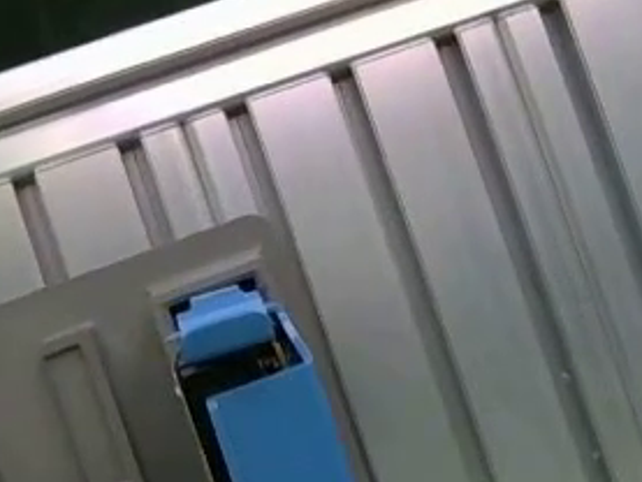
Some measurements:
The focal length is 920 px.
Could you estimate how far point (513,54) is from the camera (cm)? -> Close to 33.7 centimetres.
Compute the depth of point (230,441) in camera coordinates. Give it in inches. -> Around 6.5 inches.
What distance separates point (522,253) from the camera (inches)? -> That's 13.4 inches.
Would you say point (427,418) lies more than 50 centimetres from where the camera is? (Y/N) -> N
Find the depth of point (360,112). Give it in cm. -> The depth is 33.4 centimetres.
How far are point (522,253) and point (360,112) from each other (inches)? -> I'd say 3.0 inches.
